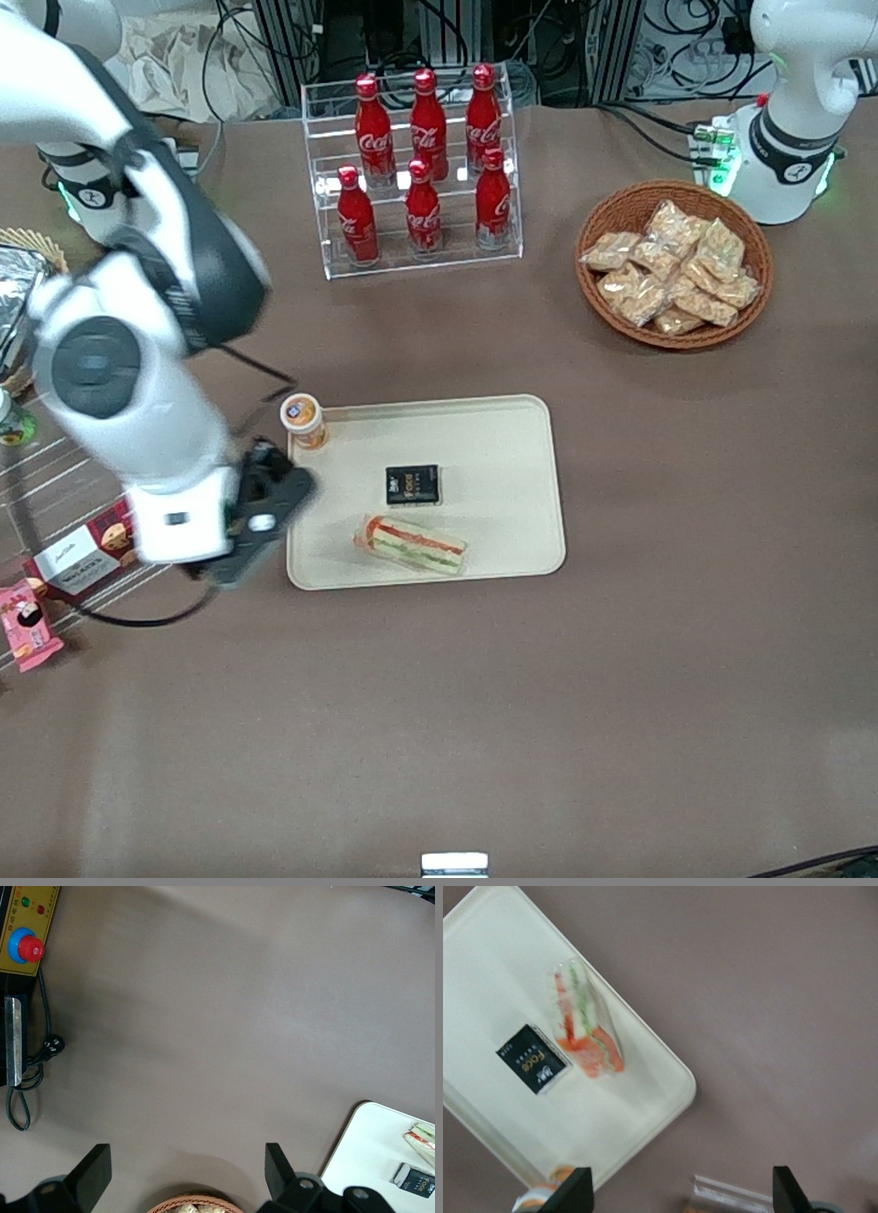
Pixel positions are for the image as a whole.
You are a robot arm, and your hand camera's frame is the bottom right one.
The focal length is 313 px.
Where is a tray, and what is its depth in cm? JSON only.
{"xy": [491, 956], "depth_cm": 39.9}
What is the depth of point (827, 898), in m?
0.400
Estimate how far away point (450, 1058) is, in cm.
40.9
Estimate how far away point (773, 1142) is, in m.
0.425
